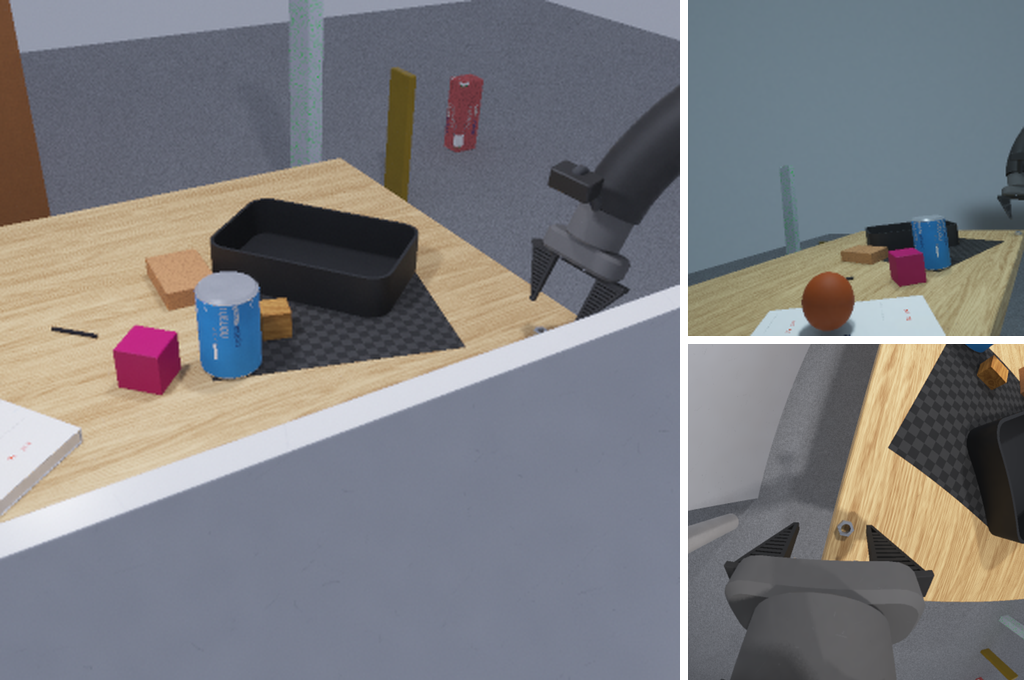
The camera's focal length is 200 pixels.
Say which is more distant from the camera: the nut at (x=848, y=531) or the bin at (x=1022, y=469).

The bin is further.

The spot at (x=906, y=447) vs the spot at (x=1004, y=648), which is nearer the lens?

The spot at (x=906, y=447) is nearer the lens.

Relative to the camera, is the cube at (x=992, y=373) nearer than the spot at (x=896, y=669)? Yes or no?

Yes.

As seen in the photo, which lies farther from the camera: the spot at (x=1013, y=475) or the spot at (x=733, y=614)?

That's the spot at (x=733, y=614).

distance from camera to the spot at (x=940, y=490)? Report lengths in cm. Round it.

Close to 25 cm.

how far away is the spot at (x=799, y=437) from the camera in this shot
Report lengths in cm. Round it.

Maybe 95 cm.

